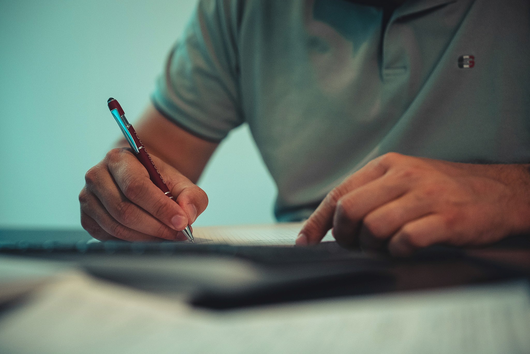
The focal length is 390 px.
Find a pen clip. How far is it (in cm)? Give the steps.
Position in the image: (124, 128)
Opposite edges: (114, 108), (137, 153)
Apparent size = √((137 − 114)² + (153 − 108)²) = 51 px
Physical size ≈ 3.9 cm
Distance = focal length × physical size ÷ apparent size = 390 × 3.9 ÷ 51 = 29.8 cm
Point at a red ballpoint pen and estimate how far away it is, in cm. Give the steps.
Position in the image: (141, 153)
Opposite edges: (108, 98), (193, 242)
Apparent size = √((193 − 108)² + (242 − 98)²) = 167 px
Physical size ≈ 13.1 cm
Distance = focal length × physical size ÷ apparent size = 390 × 13.1 ÷ 167 = 30.6 cm
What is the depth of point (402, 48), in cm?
39.3
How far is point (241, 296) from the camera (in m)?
0.163
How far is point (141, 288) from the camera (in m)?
0.183
